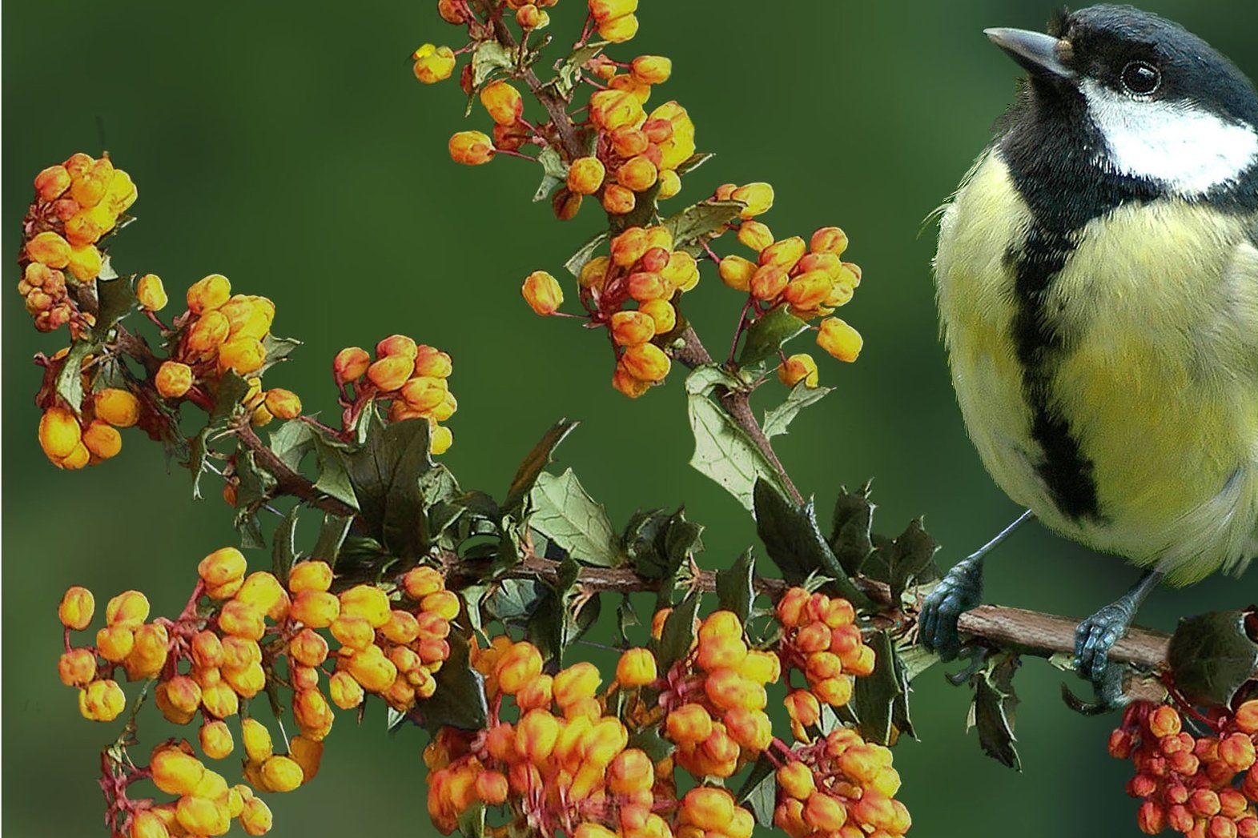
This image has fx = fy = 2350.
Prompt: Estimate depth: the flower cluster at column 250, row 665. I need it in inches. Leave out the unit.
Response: 11.2

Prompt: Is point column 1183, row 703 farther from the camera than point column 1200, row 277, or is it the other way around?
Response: point column 1200, row 277

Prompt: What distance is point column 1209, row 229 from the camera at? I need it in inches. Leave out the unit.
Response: 16.0

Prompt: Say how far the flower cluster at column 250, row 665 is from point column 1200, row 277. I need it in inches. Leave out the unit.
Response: 7.5

